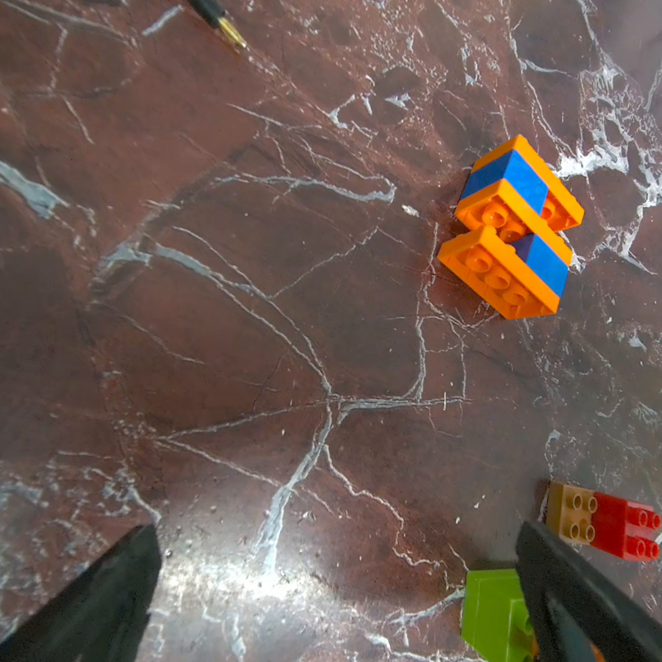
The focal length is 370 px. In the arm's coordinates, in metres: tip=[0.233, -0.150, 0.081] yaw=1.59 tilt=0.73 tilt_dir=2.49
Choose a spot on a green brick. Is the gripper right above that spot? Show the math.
Green brick: pixel (492, 613)
Going straight down, the gripper lands at: (255, 471)
Offset right in the picture ≈ 0.115 m
Offset up in the picture ≈ -0.075 m
Picture right, in the arm's axes = (cos(yaw), sin(yaw)) = (cos(1.59), sin(1.59)) = (-0.019, 1.000)
Picture up, in the arm's axes = (-sin(yaw), cos(yaw)) = (-1.000, -0.019)
Move = offset right × picture right + offset up × picture up = 0.115 × (-0.019, 1.000) + (-0.075) × (-1.000, -0.019) = (0.073, 0.116) m
Target = tip + move = (0.233, -0.150) + (0.073, 0.116) = (0.306, -0.034) m
Distance to move = √(0.073² + 0.116²) = 0.137 m
Lined up (within 0.02 m)? 0.137 ≥ 0.02, so no
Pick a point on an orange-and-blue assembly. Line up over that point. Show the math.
Orange-and-blue assembly: pixel (513, 229)
Going straight down, the gripper lands at: (255, 471)
Offset right in the picture ≈ 0.138 m
Offset up in the picture ≈ 0.111 m
Picture right, in the arm's axes = (cos(yaw), sin(yaw)) = (cos(1.59), sin(1.59)) = (-0.019, 1.000)
Picture up, in the arm's axes = (-sin(yaw), cos(yaw)) = (-1.000, -0.019)
Move = offset right × picture right + offset up × picture up = 0.138 × (-0.019, 1.000) + 0.111 × (-1.000, -0.019) = (-0.114, 0.136) m
Target = tip + move = (0.233, -0.150) + (-0.114, 0.136) = (0.119, -0.014) m
Distance to move = √((-0.114)² + 0.136²) = 0.177 m
Lined up before moving (within 0.02 m)? 0.177 ≥ 0.02, so no
